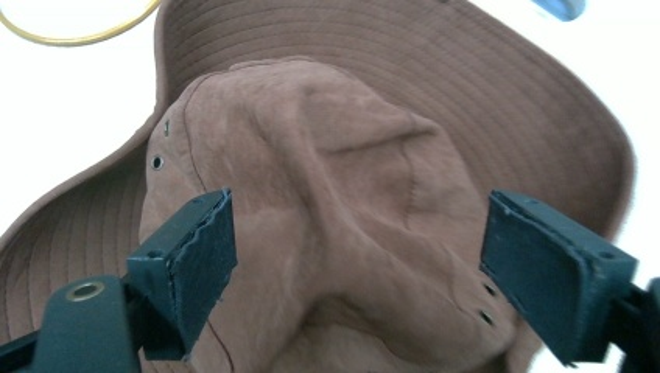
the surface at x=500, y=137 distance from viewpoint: 9 inches.
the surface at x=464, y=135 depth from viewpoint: 10 inches.
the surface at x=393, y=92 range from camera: 10 inches.
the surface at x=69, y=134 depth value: 10 inches.
